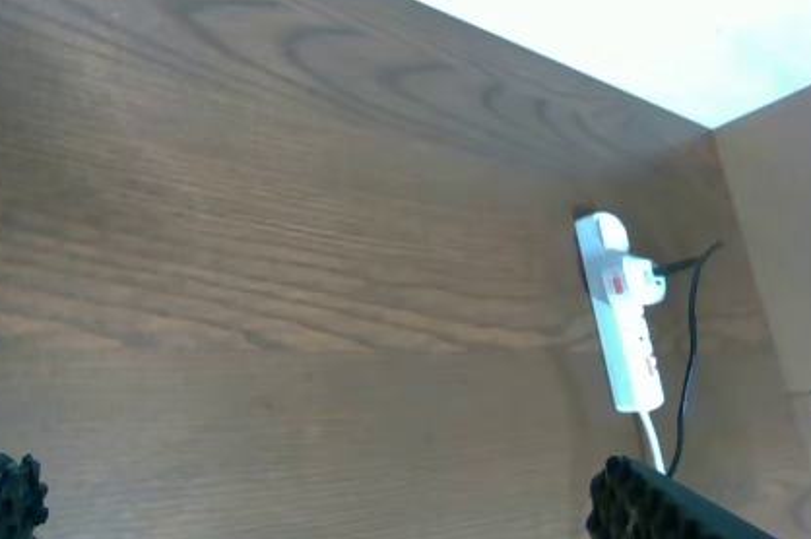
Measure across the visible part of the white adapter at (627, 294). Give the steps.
Actual span ≈ 20.2 cm
Endpoints: (609, 214), (654, 408)
Apparent span = sqrt((654 - 609)^2 + (408 - 214)^2) = 199 px
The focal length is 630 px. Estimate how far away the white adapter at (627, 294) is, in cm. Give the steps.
Distance from the camera = focal length * actual span / apparent span = 630 * 20.2 / 199 = 63.9 cm
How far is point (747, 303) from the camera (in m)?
0.880
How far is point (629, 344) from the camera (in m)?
0.626
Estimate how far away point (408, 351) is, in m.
0.490
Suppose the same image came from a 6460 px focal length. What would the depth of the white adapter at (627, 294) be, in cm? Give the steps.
Distance from the camera = focal length * actual span / apparent span = 6460 * 20.2 / 199 = 655.7 cm
